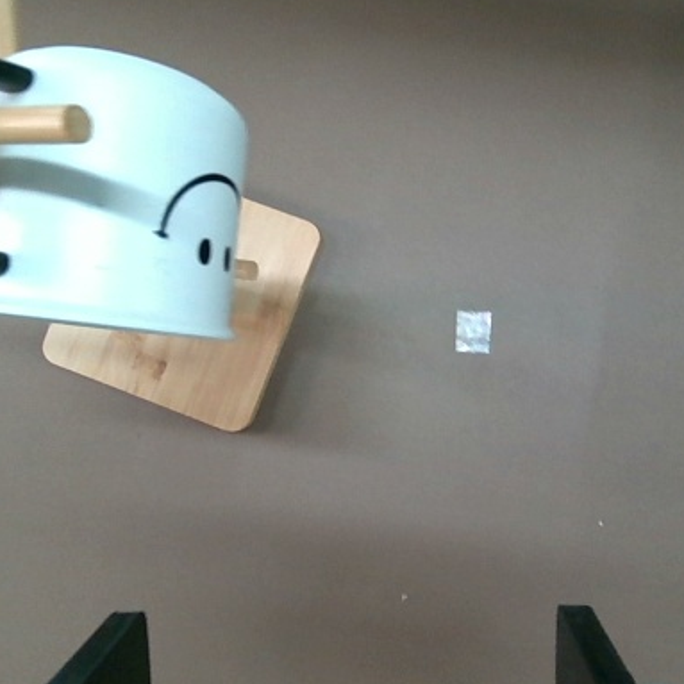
> If the photo were rotated a quarter turn clockwise, would the cup end up nearer the bottom or top?
top
> Dragging the cup to the left in the image: toward the centre or away from the centre?
away from the centre
